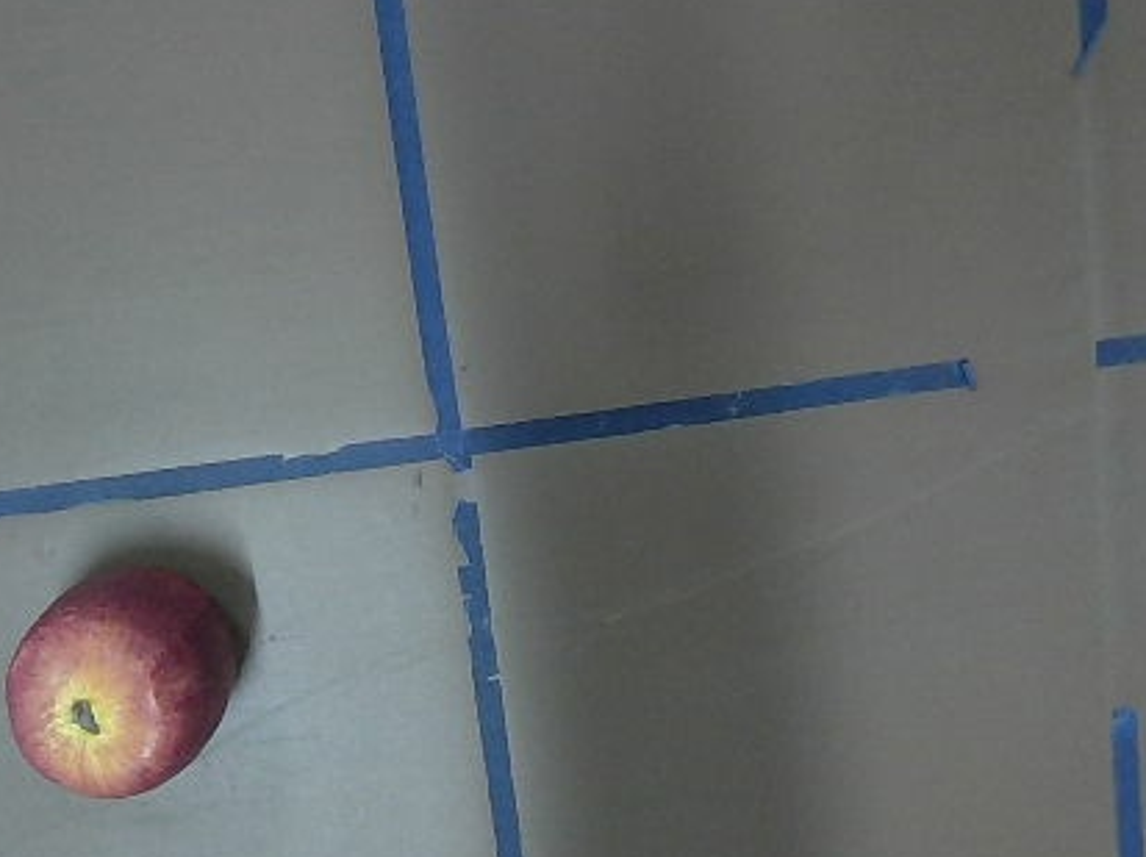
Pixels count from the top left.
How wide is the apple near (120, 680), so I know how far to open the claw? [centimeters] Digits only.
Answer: 8.4
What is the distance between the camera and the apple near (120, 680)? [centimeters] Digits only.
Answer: 42.5
